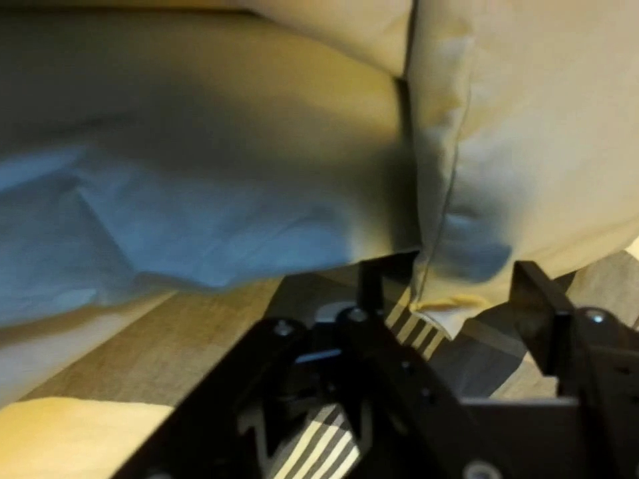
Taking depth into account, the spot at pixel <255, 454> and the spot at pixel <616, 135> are 0.152 metres apart.
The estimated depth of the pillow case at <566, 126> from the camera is 0.150 metres.
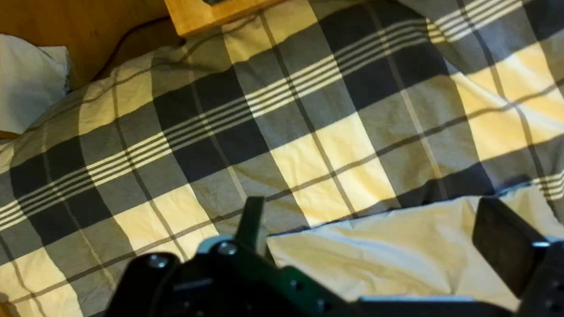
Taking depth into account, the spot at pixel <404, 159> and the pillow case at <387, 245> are 0.151 metres apart.
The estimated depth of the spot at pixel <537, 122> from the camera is 0.599 metres.
